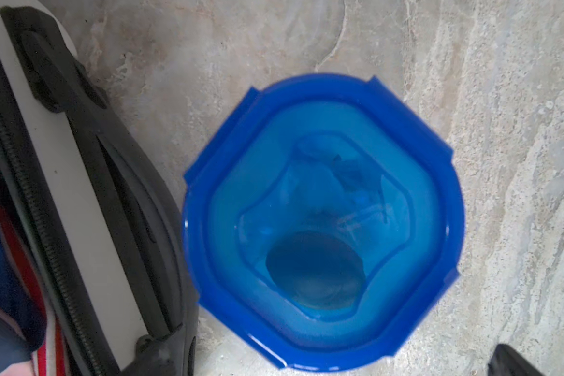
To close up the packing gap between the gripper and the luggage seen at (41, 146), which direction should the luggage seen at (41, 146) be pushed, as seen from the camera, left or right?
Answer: right
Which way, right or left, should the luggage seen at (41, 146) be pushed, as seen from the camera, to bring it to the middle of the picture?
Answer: right
